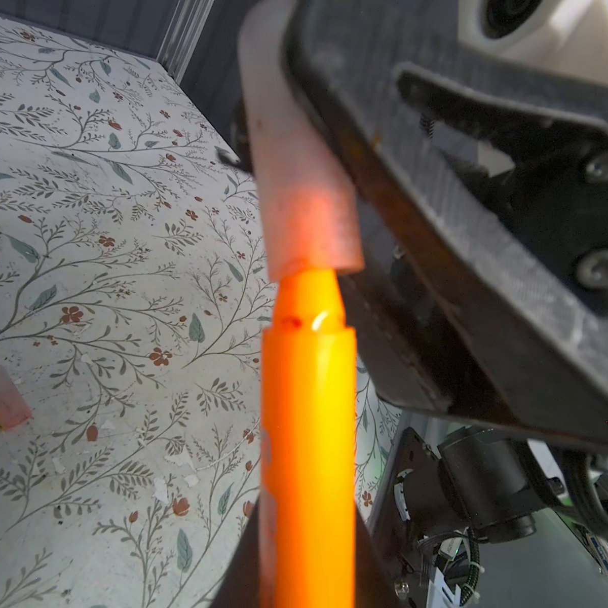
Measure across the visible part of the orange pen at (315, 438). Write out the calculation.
Actual span ≈ 1.4 cm
Edge pixels: (262, 438), (354, 439)
Span in the image = √((354 − 262)² + (439 − 438)²) = 92 px
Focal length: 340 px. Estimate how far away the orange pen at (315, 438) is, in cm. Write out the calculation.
Distance = focal length × actual span ÷ span in the image = 340 × 1.4 ÷ 92 = 5.2 cm
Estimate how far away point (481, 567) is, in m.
0.396
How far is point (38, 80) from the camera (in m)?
0.403
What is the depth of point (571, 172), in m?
0.072
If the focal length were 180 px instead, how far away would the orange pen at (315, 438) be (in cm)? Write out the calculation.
Distance = focal length × actual span ÷ span in the image = 180 × 1.4 ÷ 92 = 2.7 cm
